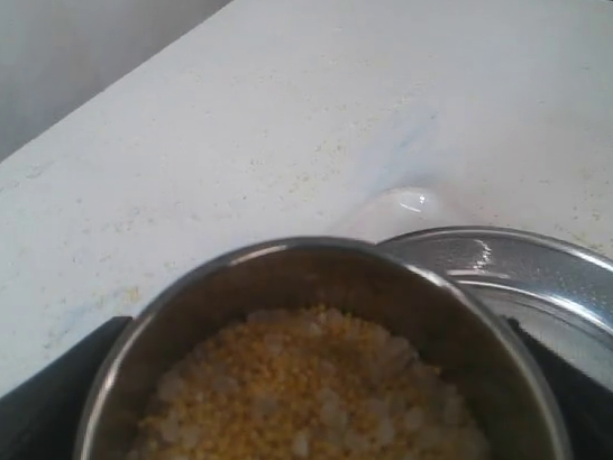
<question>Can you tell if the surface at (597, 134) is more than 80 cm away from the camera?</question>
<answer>nope</answer>
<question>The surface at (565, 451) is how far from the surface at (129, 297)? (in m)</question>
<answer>~0.299 m</answer>
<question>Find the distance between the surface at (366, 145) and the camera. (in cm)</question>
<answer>~41.9 cm</answer>
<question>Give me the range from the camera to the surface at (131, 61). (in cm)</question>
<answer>~56.9 cm</answer>
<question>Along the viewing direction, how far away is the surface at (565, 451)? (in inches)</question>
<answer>~3.2 in</answer>
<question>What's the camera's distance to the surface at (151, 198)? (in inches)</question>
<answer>~15.6 in</answer>
